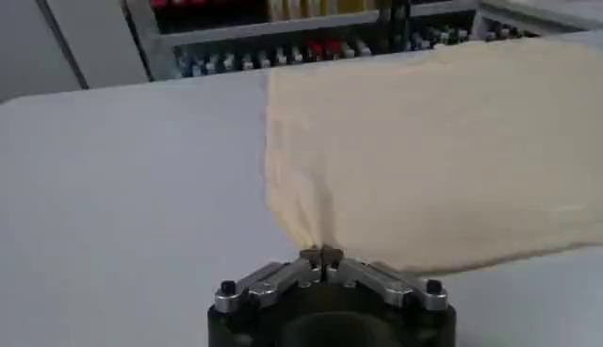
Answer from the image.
Prompt: the camera and the T-shirt near column 433, row 160 less than 1.5 ft apart? True or false?
Response: True.

Prompt: How far back from the lens is the spot at pixel column 575, row 185? [feet] Round it. Number only.
Response: 1

Prompt: Depth-wise, the spot at pixel column 140, row 143 or the spot at pixel column 168, row 51: which comes first?
Response: spot at pixel column 140, row 143

Prompt: the depth at the spot at pixel column 58, row 71? [feet] Round it. Number only.
Response: 6

Prompt: Relative to the camera, is the spot at pixel column 132, row 43 nearer than the spot at pixel column 360, row 20? True or false?
Response: False.

Prompt: So how far away from us is the spot at pixel column 133, row 56 in this picture? [feet] Round it. Number only.
Response: 6

